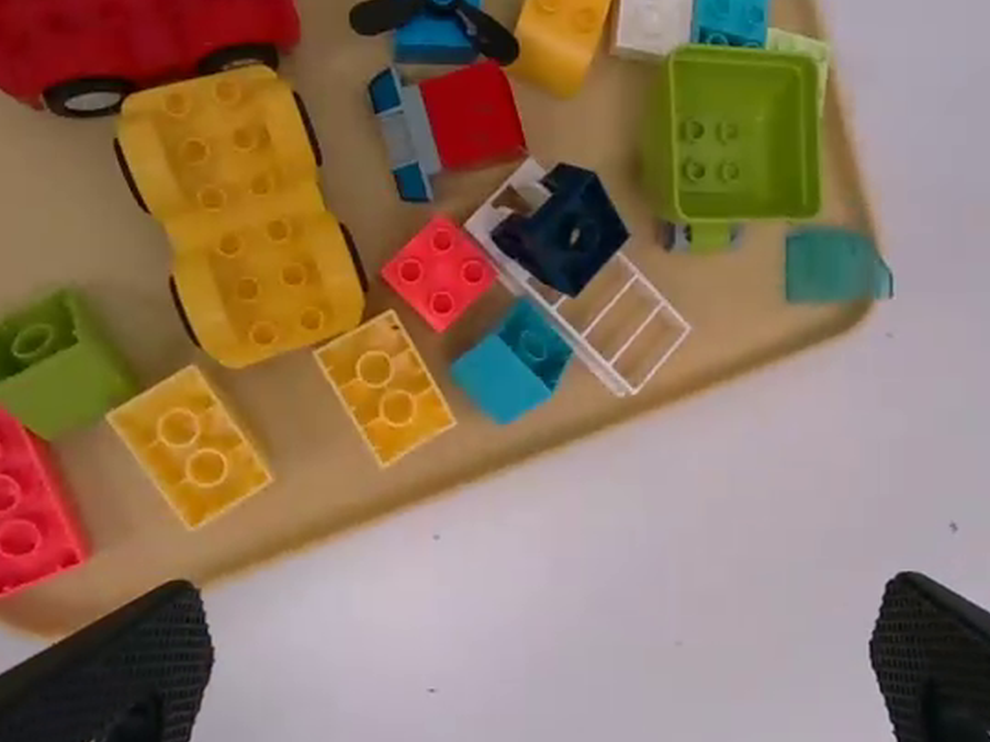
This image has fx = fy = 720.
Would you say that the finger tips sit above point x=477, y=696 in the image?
Yes

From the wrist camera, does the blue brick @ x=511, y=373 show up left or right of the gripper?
left

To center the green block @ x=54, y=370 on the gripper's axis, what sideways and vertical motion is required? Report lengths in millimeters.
left by 155, down by 30

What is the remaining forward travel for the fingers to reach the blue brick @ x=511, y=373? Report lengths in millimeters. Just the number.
168

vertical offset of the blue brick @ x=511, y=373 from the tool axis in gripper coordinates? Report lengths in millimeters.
down by 51

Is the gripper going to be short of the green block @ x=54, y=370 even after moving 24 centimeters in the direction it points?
No

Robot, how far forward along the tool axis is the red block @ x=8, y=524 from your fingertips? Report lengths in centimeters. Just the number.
12.2

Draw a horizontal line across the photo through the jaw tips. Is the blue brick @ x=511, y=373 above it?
Yes

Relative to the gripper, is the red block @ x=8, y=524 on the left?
Yes

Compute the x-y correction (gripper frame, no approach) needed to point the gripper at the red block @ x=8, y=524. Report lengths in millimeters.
left by 182, down by 84

